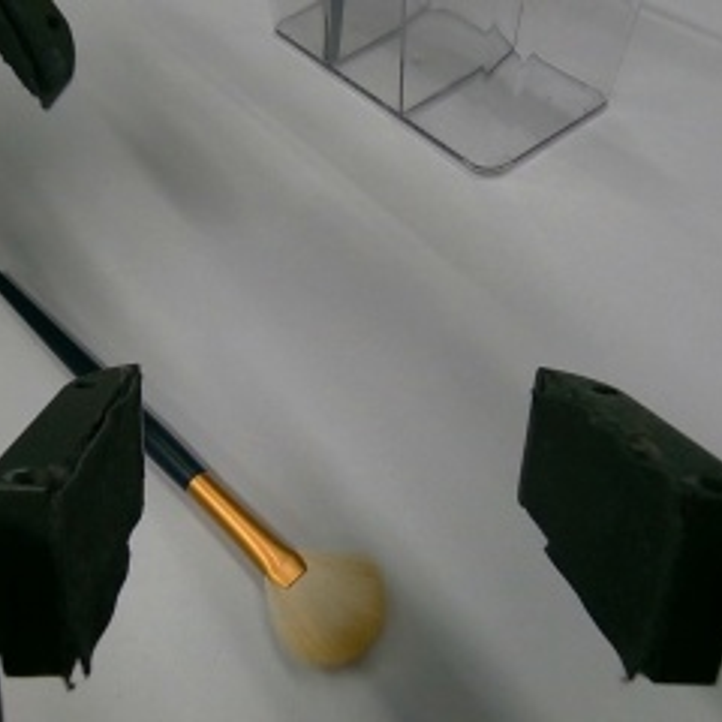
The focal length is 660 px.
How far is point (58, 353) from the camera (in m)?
0.195
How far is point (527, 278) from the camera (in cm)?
18.7
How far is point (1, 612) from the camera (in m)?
0.067
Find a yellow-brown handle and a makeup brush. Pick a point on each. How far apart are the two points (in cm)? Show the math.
Yellow-brown handle: pixel (269, 552), depth ≈ 15.0 cm
Makeup brush: pixel (326, 591), depth ≈ 14.3 cm
Gap across the image ≈ 1.4 cm
Depth gap = 15.0 − 14.3 = 0.7 cm
Total distance = √(gap across the image² + depth gap²) = √(1.4² + 0.7²) = 1.6 cm
